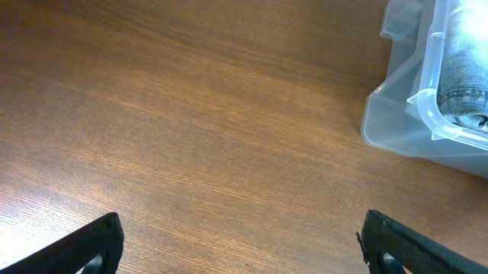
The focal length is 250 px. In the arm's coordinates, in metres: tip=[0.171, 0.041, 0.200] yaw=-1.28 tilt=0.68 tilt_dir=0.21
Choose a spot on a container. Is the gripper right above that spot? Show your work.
Container: at (406, 128)
Where the gripper would land: (231, 202)
Error right in the image ≈ 0.177 m
Error up in the image ≈ 0.079 m
Image right, in the arm's axes = (cos(yaw), sin(yaw)) = (cos(-1.28), sin(-1.28)) = (0.287, -0.958)
Image up, in the arm's axes = (-sin(yaw), cos(yaw)) = (0.958, 0.287)
Move = error right × image right + error up × image up = 0.177 × (0.287, -0.958) + 0.079 × (0.958, 0.287) = (0.126, -0.147) m
Target = tip + move = (0.171, 0.041) + (0.126, -0.147) = (0.297, -0.106) m
Length of the move = √(0.126² + (-0.147)²) = 0.194 m
Lined up (within 0.02 m)? 0.194 ≥ 0.02, so no
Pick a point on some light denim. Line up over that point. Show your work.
Light denim: at (463, 84)
Where the gripper would land: (231, 202)
Error right in the image ≈ 0.187 m
Error up in the image ≈ 0.101 m
Image right, in the arm's axes = (cos(yaw), sin(yaw)) = (cos(-1.28), sin(-1.28)) = (0.287, -0.958)
Image up, in the arm's axes = (-sin(yaw), cos(yaw)) = (0.958, 0.287)
Move = error right × image right + error up × image up = 0.187 × (0.287, -0.958) + 0.101 × (0.958, 0.287) = (0.150, -0.150) m
Target = tip + move = (0.171, 0.041) + (0.150, -0.150) = (0.321, -0.109) m
Length of the move = √(0.150² + (-0.150)²) = 0.212 m
Lined up to begin with (within 0.02 m)? 0.212 ≥ 0.02, so no
